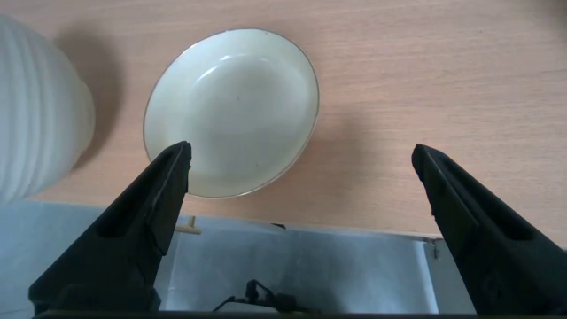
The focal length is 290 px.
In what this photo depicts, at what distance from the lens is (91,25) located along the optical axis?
35.8 centimetres

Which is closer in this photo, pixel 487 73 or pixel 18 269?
pixel 487 73

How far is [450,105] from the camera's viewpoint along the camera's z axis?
22.0 cm

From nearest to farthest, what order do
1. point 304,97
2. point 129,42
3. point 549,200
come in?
point 549,200 → point 304,97 → point 129,42

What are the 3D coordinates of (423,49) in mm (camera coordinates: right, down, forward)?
(116, -92, 242)

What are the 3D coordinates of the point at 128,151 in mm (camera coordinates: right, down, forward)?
(-145, -7, 272)

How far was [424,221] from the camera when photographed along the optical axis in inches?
7.68

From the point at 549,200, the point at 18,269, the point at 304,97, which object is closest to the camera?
the point at 549,200

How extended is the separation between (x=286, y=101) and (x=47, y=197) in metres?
0.24

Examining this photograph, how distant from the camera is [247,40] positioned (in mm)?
262

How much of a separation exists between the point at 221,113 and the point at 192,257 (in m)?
0.91

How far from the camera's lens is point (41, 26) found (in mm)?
383

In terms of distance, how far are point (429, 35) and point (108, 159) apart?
0.31 meters

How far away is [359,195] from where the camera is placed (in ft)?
0.69

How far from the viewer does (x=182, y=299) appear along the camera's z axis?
1006mm

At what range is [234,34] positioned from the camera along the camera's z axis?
26.0cm

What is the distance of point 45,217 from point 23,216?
0.132 ft

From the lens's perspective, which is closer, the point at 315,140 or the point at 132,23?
the point at 315,140

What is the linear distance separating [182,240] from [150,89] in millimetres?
879

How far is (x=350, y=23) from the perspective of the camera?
0.27 meters

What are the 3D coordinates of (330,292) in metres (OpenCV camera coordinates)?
(0.143, 0.413, 0.898)

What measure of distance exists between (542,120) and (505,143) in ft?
0.10

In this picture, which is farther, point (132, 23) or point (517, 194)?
point (132, 23)
